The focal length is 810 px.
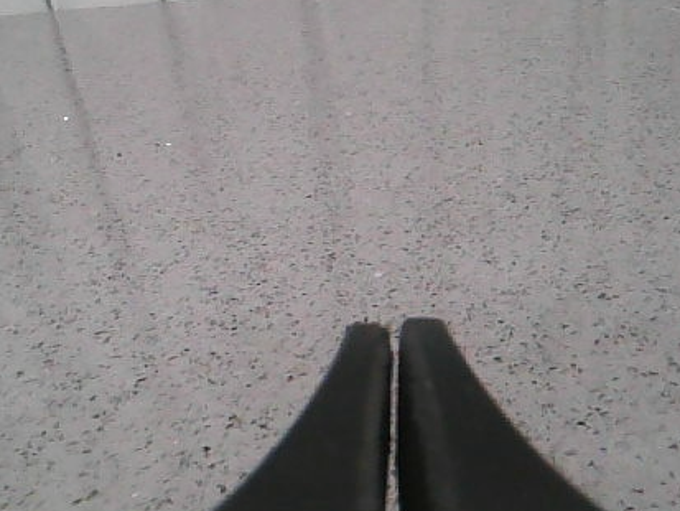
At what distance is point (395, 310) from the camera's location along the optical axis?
291 millimetres

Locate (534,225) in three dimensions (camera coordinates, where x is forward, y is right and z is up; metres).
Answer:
(0.326, 0.078, 0.012)

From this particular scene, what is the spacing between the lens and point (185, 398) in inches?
10.57

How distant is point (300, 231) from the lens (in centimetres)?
34.8

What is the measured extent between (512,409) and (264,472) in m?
0.174

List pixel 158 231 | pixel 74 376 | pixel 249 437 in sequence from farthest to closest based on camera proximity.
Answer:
pixel 158 231 > pixel 74 376 > pixel 249 437

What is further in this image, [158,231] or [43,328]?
[158,231]

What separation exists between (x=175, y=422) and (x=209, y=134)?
0.752 feet

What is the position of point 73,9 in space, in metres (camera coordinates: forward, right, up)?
(0.742, -0.242, 0.224)

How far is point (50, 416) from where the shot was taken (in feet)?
0.891

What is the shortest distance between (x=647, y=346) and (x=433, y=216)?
0.372 ft

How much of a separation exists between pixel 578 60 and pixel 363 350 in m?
0.421

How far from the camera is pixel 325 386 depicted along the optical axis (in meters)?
0.098

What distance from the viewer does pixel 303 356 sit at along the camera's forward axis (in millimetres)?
277

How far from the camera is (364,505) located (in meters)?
0.075

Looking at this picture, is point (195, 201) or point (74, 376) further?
point (195, 201)

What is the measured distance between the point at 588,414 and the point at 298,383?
90 mm

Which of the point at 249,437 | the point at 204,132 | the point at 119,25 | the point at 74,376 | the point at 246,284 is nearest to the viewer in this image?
the point at 249,437

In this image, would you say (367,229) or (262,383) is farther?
(367,229)

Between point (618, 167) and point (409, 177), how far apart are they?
0.095 metres

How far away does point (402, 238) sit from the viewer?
332 millimetres

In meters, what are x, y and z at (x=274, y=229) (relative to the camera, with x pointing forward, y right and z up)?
(0.353, -0.028, 0.011)

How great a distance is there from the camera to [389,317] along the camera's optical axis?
289 millimetres
